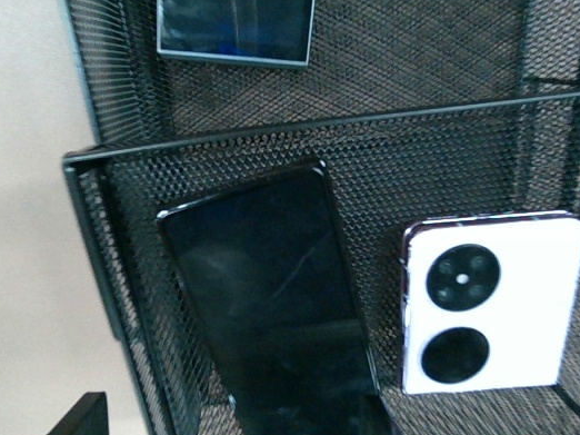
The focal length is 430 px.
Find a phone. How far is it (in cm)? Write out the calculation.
Pixel: (489, 280)
Edges: (402, 302), (572, 302)
Size in the image = 572 − 402 = 170 px
True size ≈ 7.5 cm
Depth = focal length × true size / size in the image = 430 × 7.5 / 170 = 19.0 cm
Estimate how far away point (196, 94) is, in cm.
28.6
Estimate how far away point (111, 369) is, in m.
0.37
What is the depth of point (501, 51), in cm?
27.9
